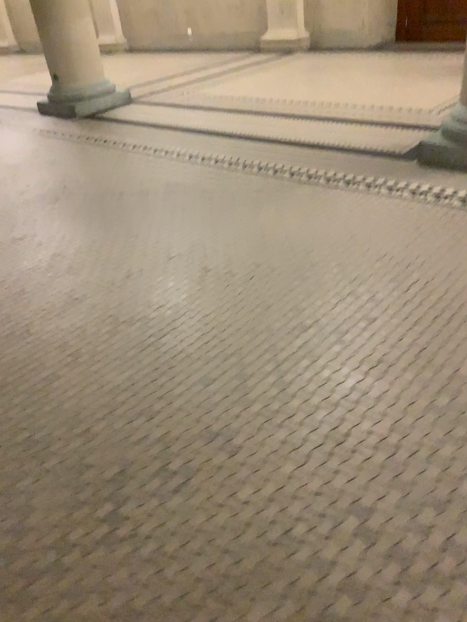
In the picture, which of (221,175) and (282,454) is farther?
(221,175)

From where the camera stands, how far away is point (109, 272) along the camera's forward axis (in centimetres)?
221

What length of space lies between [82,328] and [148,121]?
3055 millimetres

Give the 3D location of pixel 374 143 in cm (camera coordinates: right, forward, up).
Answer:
(89, 326, 101)

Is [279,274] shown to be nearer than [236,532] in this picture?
No

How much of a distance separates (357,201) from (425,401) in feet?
4.56

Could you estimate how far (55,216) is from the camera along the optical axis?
2848 millimetres

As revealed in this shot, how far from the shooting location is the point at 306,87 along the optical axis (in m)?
4.90

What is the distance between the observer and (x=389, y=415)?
1354 mm

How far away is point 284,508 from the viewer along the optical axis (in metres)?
1.17

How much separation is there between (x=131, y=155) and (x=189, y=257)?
175 cm

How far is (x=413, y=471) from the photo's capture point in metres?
1.20

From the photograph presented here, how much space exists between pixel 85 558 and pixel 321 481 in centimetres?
55

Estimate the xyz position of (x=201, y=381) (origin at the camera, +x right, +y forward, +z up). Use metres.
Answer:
(-0.09, 1.55, -0.23)

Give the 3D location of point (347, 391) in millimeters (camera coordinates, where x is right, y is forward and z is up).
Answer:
(323, 1448, -244)

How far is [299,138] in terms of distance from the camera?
3.54m

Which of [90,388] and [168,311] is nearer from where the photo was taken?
[90,388]

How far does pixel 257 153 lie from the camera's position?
3.34m

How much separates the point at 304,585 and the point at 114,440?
2.04 ft

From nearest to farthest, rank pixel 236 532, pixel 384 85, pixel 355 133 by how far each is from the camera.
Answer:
pixel 236 532 → pixel 355 133 → pixel 384 85

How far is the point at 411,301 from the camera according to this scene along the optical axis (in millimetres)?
1770

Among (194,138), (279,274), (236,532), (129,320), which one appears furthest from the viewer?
(194,138)

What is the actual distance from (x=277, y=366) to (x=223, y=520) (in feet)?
1.74
